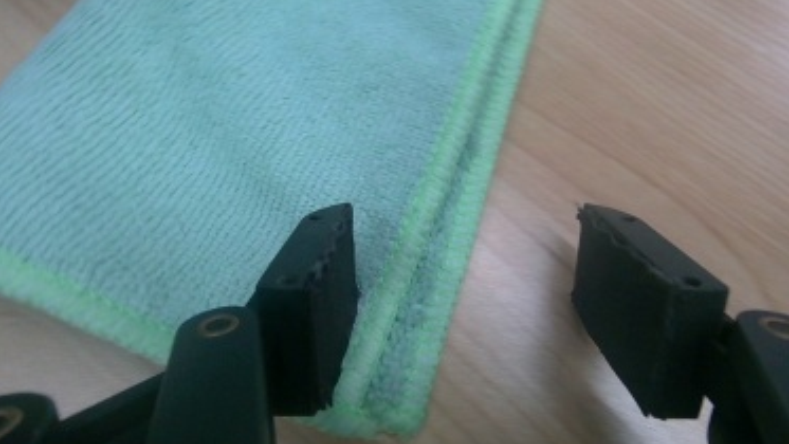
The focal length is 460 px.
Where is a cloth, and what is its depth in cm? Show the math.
Position in the image: (242, 119)
Endpoints: (10, 74), (481, 207)
Apparent size = sqrt((481 - 10)^2 + (207 - 74)^2) = 489 px
Physical size: about 11.9 cm
Depth = focal length * physical size / apparent size = 460 * 11.9 / 489 = 11.2 cm
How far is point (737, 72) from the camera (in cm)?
13.2
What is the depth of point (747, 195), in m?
0.118
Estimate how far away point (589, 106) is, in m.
0.129
